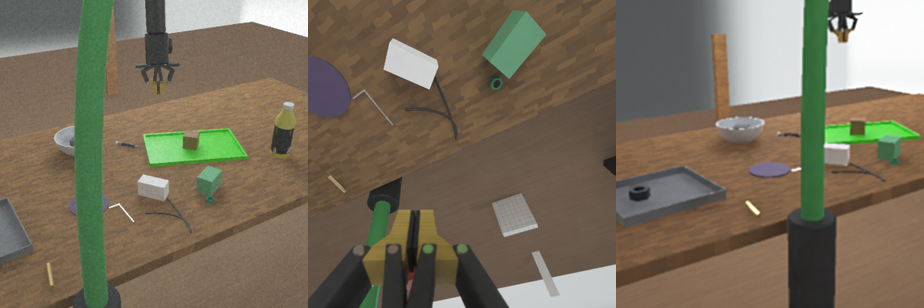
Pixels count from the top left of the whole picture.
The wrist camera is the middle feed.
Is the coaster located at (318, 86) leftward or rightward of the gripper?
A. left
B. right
A
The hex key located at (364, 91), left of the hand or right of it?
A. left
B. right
A
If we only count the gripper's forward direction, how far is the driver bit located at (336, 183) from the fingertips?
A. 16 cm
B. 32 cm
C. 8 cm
B
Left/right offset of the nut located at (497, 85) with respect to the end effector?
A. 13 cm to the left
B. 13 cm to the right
B
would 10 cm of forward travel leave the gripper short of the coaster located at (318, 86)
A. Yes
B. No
A
